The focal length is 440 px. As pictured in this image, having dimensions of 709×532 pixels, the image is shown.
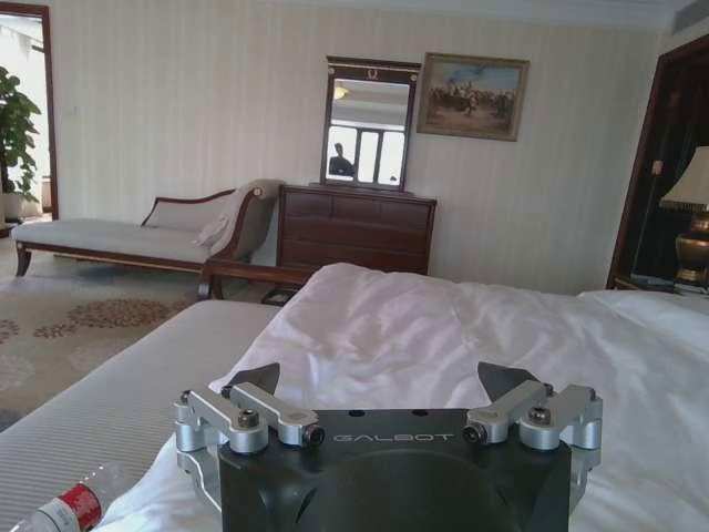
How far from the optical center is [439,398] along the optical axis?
2.587ft

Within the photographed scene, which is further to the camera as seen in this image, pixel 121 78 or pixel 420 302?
pixel 121 78

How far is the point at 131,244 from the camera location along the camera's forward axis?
123.09 inches

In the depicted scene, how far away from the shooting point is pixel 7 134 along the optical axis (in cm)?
455.7

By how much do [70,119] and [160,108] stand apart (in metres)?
0.799

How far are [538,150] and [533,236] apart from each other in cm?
70.3

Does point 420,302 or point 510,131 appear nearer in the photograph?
point 420,302

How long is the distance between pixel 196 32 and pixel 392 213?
2176 mm

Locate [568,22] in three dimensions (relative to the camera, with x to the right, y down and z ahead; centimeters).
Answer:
(161.5, -190.0, 330.0)

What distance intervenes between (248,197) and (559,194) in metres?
2.482

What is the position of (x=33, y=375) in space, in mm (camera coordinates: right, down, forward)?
(-1467, 469, 1964)

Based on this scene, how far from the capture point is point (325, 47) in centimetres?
345.2

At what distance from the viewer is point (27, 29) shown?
12.218 ft

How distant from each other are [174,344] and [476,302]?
976 mm

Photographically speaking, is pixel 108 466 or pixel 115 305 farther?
pixel 115 305

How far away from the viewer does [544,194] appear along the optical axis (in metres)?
3.582

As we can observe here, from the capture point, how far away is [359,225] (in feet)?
10.635

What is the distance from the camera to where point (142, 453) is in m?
0.827

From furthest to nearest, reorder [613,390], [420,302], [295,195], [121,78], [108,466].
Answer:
[121,78] → [295,195] → [420,302] → [613,390] → [108,466]

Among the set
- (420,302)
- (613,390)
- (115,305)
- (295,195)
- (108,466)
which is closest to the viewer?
(108,466)

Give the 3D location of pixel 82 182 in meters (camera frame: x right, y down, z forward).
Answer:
(-2.404, -0.786, 3.794)

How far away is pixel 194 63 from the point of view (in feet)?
11.617

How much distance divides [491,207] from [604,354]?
2.684m
